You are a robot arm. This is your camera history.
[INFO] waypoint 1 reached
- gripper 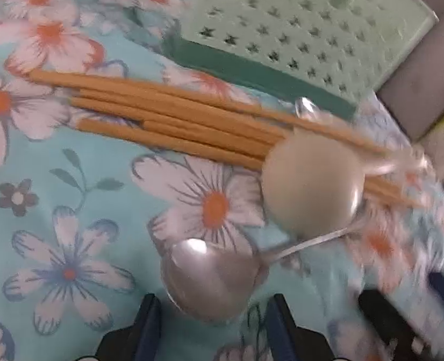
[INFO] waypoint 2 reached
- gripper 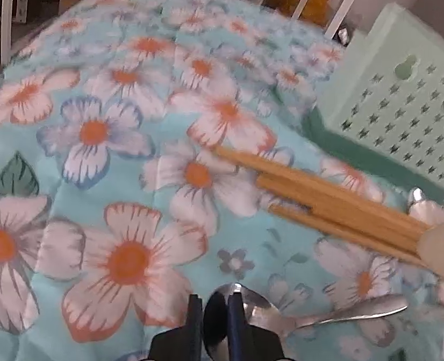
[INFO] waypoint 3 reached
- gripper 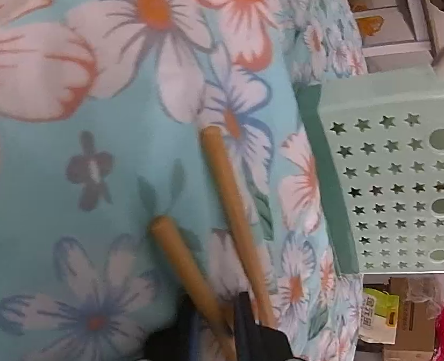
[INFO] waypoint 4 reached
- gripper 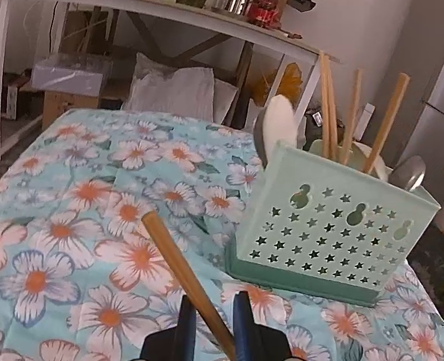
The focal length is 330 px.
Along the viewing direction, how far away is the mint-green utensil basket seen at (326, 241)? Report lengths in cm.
30.3 centimetres
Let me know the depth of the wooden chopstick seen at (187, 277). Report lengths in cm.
10.7 centimetres
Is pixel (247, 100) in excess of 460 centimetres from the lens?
No
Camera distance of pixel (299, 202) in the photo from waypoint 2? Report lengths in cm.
21.2 centimetres
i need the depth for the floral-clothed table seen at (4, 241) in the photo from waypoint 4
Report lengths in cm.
23.4 centimetres
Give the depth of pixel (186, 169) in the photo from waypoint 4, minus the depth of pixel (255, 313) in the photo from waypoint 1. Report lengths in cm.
31.9 centimetres
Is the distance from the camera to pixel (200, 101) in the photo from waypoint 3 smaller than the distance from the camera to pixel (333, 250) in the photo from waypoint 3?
Yes
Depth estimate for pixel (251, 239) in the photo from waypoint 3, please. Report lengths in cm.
12.3 centimetres
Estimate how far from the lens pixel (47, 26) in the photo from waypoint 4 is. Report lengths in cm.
194.3 centimetres
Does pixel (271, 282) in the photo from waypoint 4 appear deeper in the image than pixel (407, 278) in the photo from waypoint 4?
No
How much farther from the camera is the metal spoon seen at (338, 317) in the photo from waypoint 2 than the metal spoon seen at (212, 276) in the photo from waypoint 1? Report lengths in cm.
2.5 centimetres
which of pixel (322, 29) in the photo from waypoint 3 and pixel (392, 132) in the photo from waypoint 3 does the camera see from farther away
Pixel (322, 29) in the photo from waypoint 3
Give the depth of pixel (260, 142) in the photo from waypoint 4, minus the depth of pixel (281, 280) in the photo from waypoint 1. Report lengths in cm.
16.4 centimetres
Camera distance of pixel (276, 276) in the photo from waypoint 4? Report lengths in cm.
31.9 centimetres
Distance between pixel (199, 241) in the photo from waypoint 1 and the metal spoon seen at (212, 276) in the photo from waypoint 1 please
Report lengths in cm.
1.6 centimetres
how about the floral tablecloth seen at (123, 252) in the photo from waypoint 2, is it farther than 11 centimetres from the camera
Yes
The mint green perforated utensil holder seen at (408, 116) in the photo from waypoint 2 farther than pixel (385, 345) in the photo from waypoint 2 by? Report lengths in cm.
9.7 centimetres
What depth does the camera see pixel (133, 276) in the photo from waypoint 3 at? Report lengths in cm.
8.0 centimetres
